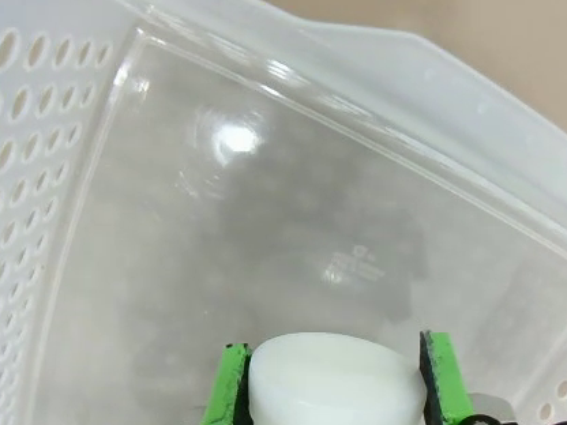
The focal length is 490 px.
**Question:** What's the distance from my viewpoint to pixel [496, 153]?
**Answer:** Looks like 0.076 m.

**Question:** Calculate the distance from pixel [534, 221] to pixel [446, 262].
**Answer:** roughly 0.035 m

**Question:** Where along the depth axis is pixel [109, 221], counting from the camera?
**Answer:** 0.154 m from the camera.

